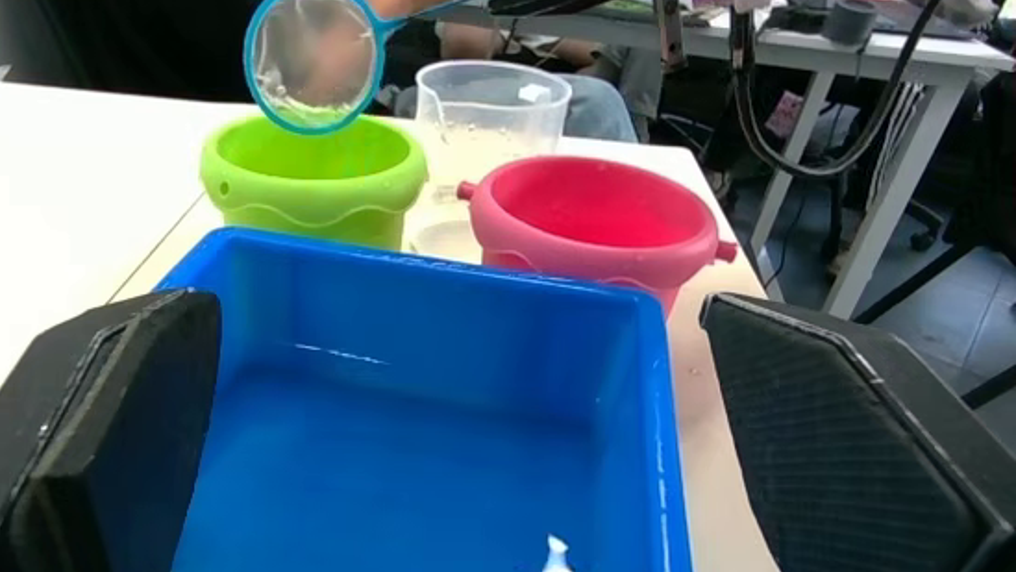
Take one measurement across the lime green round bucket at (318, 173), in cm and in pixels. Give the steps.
Real size ≈ 10.4 cm
Edge pixels: (202, 155), (419, 190)
Size in the image = sqrt((419 - 202)^2 + (190 - 155)^2) = 220 px
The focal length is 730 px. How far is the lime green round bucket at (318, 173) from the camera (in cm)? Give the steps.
Distance = focal length * real size / size in the image = 730 * 10.4 / 220 = 34.5 cm
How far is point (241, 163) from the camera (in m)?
0.373
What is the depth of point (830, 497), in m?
0.071
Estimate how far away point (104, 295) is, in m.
0.417
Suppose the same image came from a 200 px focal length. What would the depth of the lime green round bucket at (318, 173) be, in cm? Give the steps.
Distance = focal length * real size / size in the image = 200 * 10.4 / 220 = 9.5 cm
